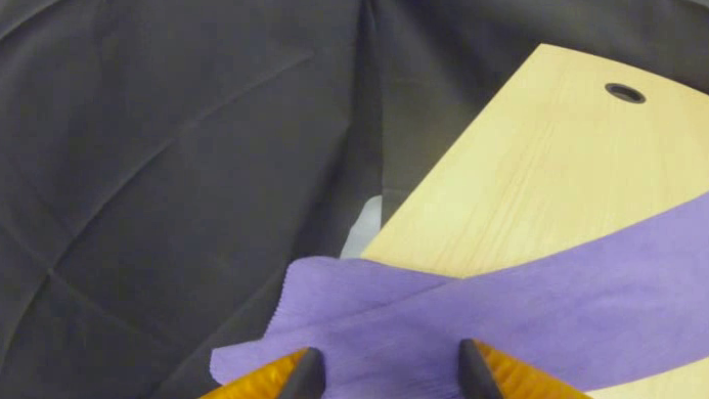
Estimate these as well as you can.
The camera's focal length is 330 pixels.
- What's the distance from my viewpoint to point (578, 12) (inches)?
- 15.5 inches.
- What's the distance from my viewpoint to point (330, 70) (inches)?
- 27.3 inches.
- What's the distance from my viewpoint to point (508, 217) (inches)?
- 8.2 inches.
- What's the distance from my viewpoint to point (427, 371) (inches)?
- 5.4 inches.
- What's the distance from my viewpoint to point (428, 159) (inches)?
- 37.6 inches.
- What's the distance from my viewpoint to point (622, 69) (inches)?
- 14.7 inches.
